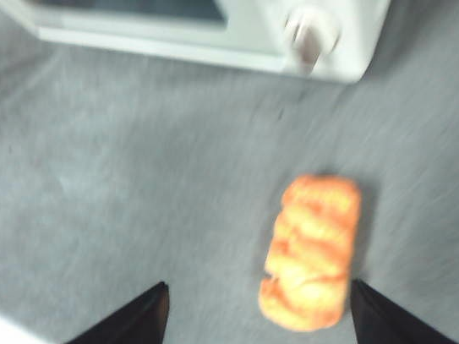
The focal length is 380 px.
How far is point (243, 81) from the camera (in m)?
0.36
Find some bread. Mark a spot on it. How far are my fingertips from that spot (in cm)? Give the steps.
Where the fingertips would meet: at (260, 293), depth: about 12.3 cm
Bread: at (312, 252), depth: about 24.7 cm
Ahead = object depth - fingertip depth = 24.7 - 12.3 = 12.4 cm
Right of the fingertips: about 3.4 cm
Down from the fingertips: about 0.3 cm
Straight-line distance = sqrt(ahead^2 + right^2 + down^2) = sqrt(12.4^2 + 3.4^2 + 0.3^2) = 12.9 cm
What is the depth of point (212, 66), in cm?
37.8
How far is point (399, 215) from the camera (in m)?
0.28
